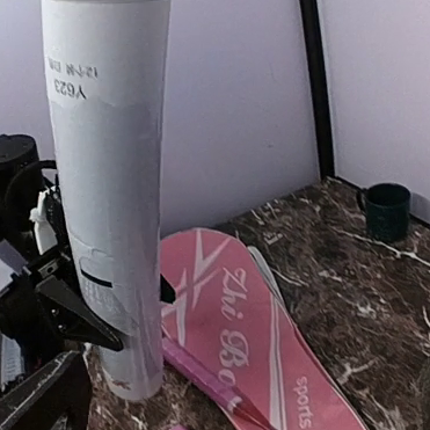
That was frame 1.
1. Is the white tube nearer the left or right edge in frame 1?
Left.
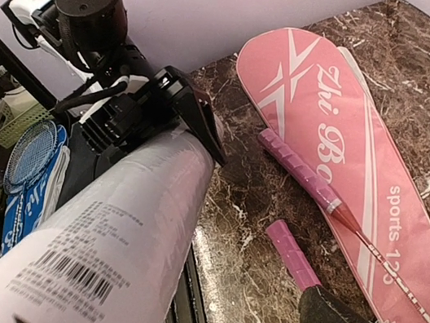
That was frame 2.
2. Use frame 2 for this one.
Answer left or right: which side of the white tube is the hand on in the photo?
Right.
